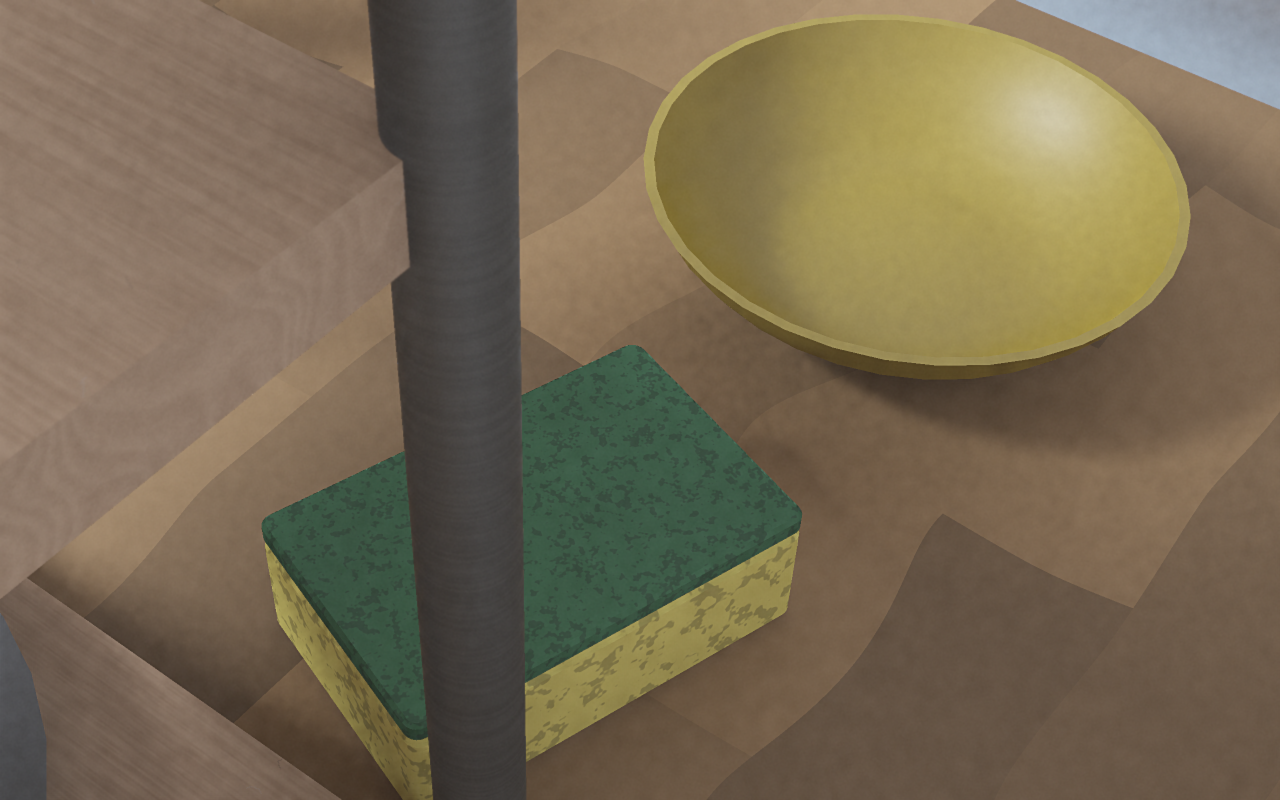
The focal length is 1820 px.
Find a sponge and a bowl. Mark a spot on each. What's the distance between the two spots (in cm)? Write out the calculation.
Sponge: pixel (603, 563), depth ≈ 41.5 cm
Bowl: pixel (916, 195), depth ≈ 56.3 cm
Difference across the image ≈ 13.7 cm
Depth difference = 56.3 - 41.5 = 14.8 cm
Total distance = √(difference across the image² + depth difference²) = √(13.7² + 14.8²) = 20.2 cm
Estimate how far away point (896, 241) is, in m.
0.55
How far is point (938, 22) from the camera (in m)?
0.57
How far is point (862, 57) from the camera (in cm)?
57.4
